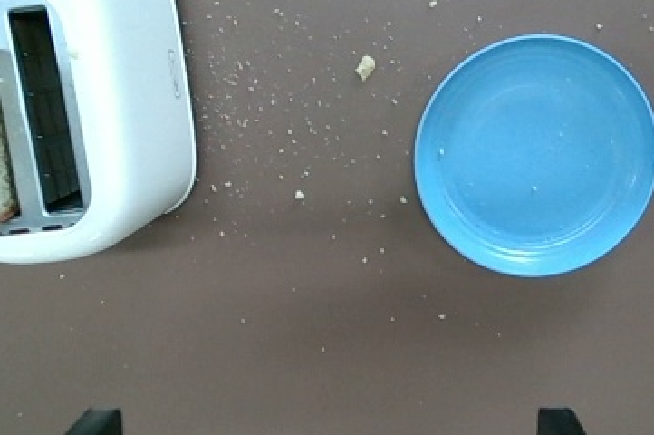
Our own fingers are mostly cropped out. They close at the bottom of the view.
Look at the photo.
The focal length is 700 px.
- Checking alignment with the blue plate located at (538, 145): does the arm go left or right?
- right
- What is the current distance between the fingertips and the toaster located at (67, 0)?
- 347 mm
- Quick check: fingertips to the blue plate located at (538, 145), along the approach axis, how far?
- 420 mm
